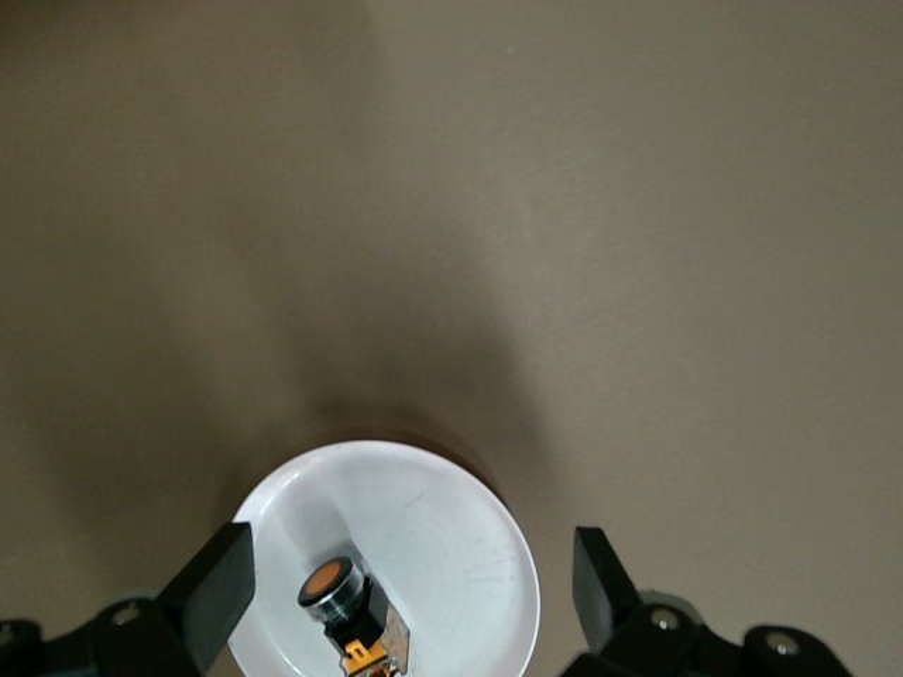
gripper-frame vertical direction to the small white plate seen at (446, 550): Down.
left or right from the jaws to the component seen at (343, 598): Left.
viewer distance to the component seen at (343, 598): 28.8 cm.
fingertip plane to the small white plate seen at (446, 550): 14.7 cm.
